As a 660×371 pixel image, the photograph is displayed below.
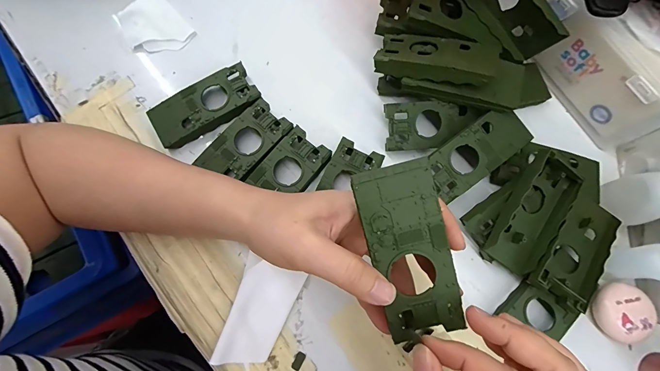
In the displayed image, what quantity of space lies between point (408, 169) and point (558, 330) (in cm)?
21.8

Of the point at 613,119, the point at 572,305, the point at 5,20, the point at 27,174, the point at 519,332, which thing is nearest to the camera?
the point at 519,332

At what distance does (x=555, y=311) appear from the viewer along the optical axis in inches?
10.80

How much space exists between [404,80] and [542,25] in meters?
0.14

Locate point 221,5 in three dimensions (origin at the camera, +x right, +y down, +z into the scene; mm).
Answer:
(-123, -205, 366)

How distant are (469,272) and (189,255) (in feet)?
0.84

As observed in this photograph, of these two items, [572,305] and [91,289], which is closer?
[572,305]

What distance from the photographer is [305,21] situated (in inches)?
14.83

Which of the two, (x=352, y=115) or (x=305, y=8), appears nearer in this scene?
(x=352, y=115)

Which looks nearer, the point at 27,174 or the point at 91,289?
the point at 27,174

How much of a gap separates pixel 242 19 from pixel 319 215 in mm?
284

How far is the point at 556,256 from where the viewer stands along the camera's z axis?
0.976 ft

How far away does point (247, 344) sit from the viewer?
269 mm

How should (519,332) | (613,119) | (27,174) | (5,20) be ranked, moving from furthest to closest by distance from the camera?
(5,20)
(613,119)
(27,174)
(519,332)

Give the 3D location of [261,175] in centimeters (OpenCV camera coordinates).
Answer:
(-6.3, -0.9, 29.8)

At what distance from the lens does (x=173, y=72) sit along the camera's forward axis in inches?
13.51

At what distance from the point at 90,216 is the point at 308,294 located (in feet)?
0.62

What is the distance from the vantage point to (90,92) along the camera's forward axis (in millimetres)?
331

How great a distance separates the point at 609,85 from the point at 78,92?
0.52 metres

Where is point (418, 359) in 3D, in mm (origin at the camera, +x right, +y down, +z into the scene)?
(47, 92, 170)

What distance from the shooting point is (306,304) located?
285 millimetres

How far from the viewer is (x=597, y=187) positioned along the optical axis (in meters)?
0.32

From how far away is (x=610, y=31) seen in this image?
28.3 centimetres
